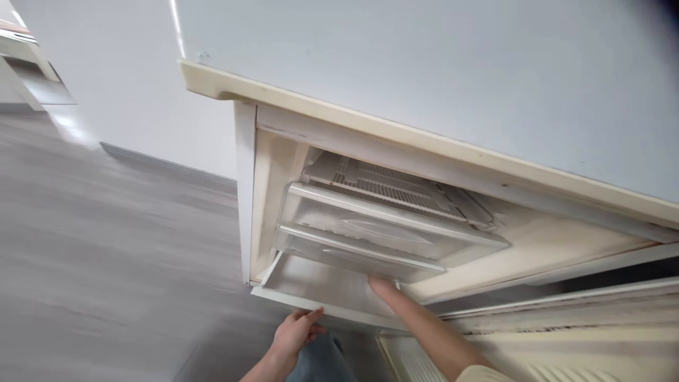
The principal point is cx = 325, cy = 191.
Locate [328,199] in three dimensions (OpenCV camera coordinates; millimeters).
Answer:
(4, 17, 258)

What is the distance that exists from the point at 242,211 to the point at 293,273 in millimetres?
470

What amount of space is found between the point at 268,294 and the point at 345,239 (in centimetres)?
24.6

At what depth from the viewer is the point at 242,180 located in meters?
0.22

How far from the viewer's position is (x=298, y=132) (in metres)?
0.16

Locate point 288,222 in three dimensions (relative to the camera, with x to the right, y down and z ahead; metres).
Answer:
(-0.080, 0.085, 0.347)

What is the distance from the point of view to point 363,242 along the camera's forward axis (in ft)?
1.08

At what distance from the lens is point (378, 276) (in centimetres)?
45.7

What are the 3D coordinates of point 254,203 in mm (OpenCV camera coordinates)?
(-110, 24, 254)

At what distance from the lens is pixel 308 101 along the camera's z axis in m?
0.09

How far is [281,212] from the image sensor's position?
1.056 ft

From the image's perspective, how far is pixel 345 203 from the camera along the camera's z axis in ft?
0.85

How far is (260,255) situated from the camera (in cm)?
41.3

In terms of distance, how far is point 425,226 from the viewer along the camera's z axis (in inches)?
10.47
